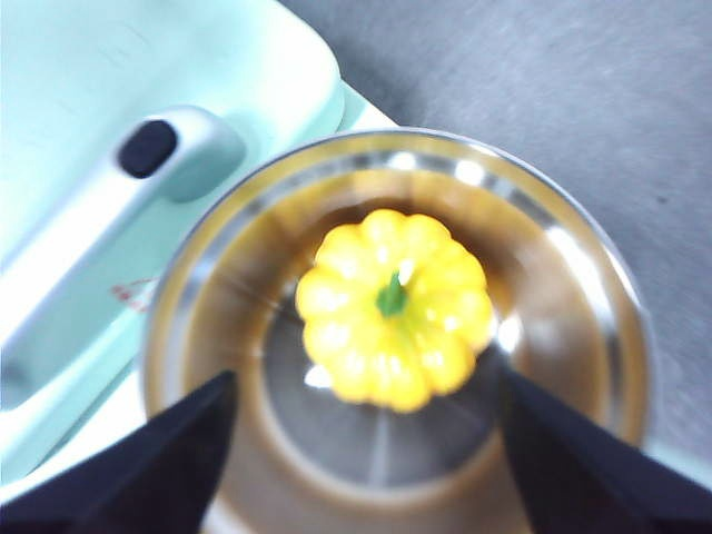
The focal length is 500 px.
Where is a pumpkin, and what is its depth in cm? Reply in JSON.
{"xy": [396, 307], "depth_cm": 18.3}
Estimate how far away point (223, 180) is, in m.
0.213
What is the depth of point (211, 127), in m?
0.189
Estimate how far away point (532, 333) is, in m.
0.182
